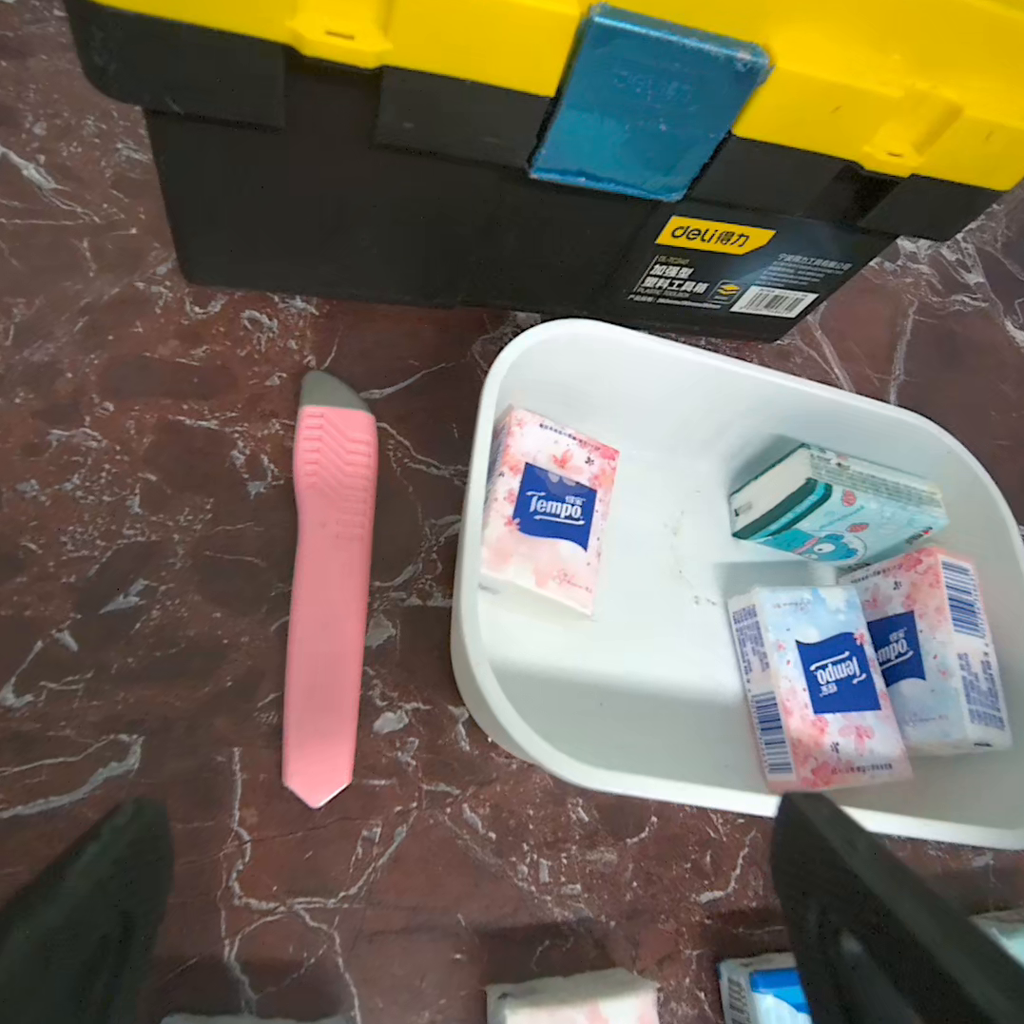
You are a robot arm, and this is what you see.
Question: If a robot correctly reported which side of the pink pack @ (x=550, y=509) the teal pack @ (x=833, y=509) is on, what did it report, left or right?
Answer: right

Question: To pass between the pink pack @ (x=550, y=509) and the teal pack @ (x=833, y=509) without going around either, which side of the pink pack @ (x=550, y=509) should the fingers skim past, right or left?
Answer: right

